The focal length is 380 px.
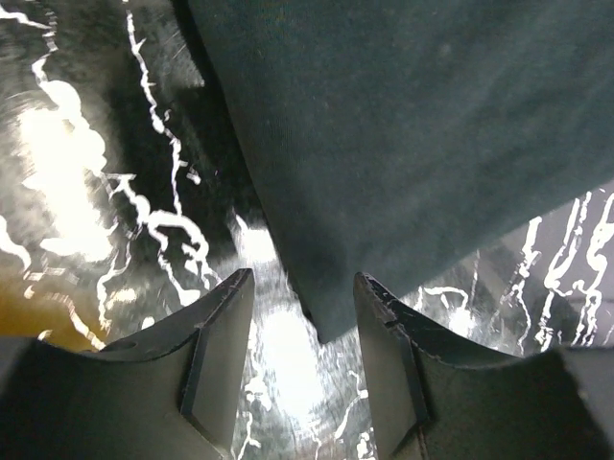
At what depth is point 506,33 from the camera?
0.518 ft

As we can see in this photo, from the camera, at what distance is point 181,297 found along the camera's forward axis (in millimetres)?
159

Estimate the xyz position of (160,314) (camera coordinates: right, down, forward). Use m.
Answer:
(-0.063, 0.035, 0.159)

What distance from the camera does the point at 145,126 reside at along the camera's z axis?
12.6 centimetres

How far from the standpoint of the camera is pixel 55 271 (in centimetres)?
13.5

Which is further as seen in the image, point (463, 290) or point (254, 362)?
point (463, 290)

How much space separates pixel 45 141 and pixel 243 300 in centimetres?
8.1

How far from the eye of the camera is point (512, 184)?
7.88 inches

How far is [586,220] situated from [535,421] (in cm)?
27.2

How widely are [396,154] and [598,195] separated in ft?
0.551

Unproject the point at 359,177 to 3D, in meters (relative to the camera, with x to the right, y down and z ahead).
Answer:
(0.022, -0.024, 0.163)

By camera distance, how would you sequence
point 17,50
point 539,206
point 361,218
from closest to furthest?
point 17,50 < point 361,218 < point 539,206

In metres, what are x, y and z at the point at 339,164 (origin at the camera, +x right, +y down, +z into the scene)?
(0.013, -0.029, 0.157)

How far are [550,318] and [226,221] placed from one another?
0.885 feet

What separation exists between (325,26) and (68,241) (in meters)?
0.119

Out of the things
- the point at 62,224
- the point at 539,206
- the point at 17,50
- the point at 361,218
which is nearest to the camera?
the point at 17,50

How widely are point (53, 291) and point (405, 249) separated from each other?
156 millimetres

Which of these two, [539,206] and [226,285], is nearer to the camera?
[226,285]

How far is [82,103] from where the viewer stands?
117 millimetres

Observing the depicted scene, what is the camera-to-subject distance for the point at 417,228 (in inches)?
7.51

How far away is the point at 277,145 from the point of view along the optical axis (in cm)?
14.4

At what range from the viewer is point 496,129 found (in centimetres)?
18.2
